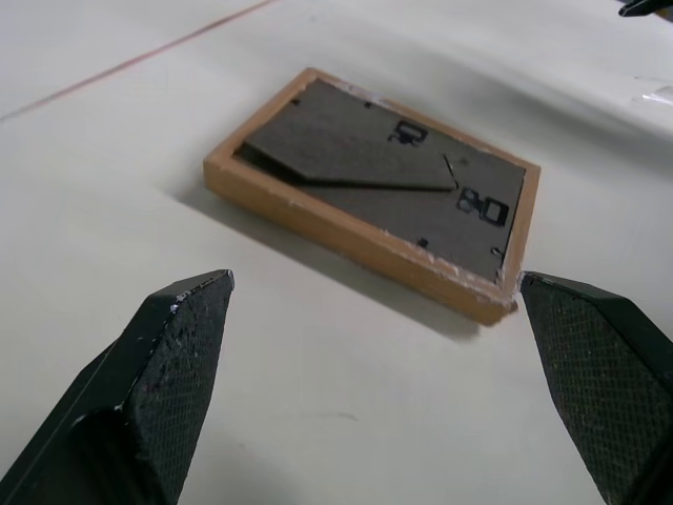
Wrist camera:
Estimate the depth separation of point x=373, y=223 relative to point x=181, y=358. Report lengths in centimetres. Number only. 13.1
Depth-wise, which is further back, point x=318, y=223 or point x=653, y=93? point x=653, y=93
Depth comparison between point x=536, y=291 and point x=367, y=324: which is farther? point x=367, y=324
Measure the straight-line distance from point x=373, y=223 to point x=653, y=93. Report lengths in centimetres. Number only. 41.1
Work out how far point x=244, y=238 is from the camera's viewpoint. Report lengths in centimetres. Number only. 20.8
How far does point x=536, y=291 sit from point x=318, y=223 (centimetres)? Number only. 12.1
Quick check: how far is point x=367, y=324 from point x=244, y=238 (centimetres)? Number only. 7.5
